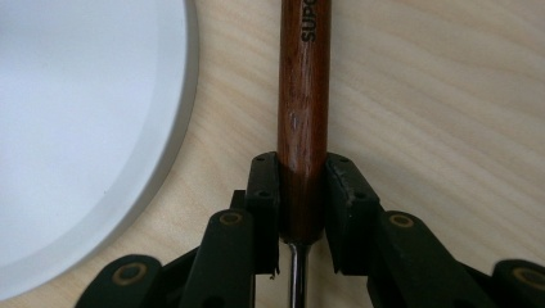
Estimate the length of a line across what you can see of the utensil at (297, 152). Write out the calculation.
Real span: about 1.4 cm
Opposite edges: (278, 152), (325, 153)
Span in the image = sqrt((325 - 278)^2 + (153 - 152)^2) = 47 px
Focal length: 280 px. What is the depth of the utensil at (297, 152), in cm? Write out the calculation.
Distance from the camera = focal length * real span / span in the image = 280 * 1.4 / 47 = 8.3 cm
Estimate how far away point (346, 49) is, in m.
0.115
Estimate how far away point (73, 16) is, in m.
0.111
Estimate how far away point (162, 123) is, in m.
0.108
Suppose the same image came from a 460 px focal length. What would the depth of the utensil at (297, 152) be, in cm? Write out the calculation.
Distance from the camera = focal length * real span / span in the image = 460 * 1.4 / 47 = 13.7 cm
